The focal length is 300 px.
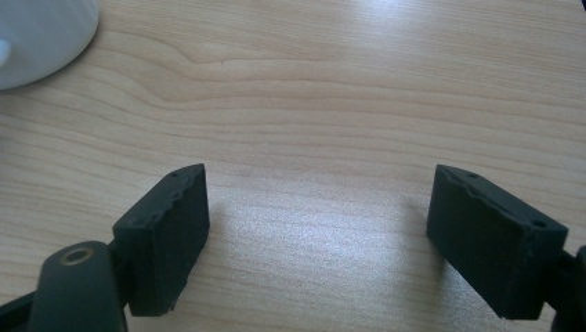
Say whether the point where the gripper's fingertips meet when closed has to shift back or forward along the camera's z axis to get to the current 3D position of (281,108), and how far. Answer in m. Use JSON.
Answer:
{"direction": "forward", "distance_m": 0.019}

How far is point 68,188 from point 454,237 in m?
0.13

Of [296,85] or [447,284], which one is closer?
[447,284]

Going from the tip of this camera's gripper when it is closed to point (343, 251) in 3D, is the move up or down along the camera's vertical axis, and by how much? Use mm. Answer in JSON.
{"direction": "down", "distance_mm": 22}

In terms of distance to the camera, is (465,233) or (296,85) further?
(296,85)

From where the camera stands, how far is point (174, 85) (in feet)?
0.45

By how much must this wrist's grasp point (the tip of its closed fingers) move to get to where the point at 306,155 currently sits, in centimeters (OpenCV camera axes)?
(-0.3, -1.1, 0.7)

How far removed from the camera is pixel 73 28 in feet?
0.44

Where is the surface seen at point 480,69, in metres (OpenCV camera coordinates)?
(0.089, -0.046, 0.142)

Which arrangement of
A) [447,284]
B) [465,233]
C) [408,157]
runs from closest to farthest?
[465,233] < [447,284] < [408,157]

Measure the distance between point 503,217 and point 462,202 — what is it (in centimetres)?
1.2

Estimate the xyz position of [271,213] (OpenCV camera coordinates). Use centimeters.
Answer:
(-0.7, 1.7, 10.8)

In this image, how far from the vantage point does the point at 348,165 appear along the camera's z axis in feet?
0.39

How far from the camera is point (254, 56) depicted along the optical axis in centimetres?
14.6

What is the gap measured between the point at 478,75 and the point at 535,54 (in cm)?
3.5

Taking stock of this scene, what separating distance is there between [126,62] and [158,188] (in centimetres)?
9.9

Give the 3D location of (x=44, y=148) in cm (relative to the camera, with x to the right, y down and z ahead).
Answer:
(-10.0, -0.7, 12.0)

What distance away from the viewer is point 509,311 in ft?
0.21

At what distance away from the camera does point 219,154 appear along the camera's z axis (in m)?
0.12

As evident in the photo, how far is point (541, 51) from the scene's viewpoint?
0.484 feet

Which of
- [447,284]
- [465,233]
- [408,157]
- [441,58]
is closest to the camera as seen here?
[465,233]

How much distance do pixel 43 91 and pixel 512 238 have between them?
0.592 feet

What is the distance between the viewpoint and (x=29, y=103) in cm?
13.1

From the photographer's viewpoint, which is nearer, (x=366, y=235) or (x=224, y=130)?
(x=366, y=235)

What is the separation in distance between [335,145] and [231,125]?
0.145 feet

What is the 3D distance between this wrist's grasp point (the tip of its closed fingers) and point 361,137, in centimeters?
2.9

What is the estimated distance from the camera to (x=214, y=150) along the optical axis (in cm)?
12.1
